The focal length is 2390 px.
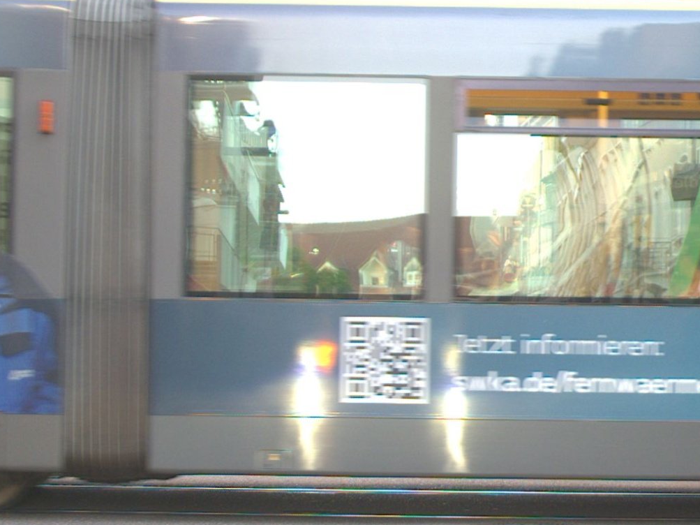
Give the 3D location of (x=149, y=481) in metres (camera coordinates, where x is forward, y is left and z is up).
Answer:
(13.69, 1.14, -1.24)

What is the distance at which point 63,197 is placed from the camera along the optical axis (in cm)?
1355

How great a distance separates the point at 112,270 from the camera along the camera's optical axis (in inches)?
530

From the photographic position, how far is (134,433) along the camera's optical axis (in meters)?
13.5

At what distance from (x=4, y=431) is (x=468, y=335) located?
2.66m

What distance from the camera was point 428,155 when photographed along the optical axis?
16.0 metres

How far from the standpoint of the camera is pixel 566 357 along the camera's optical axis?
13.4 meters

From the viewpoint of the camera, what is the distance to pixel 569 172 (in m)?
13.4

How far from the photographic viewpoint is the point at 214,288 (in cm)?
1348

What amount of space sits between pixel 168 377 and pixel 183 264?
64cm

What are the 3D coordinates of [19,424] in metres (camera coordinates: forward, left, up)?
(13.48, 1.85, -0.90)

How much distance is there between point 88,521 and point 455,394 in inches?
91.9

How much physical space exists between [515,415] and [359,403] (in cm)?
88

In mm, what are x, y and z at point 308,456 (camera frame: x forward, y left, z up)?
(13446, 231, -1081)

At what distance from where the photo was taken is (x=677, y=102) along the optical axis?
13442 millimetres

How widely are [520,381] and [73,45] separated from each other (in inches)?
123

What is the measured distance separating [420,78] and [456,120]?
239 cm

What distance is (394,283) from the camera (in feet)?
44.4
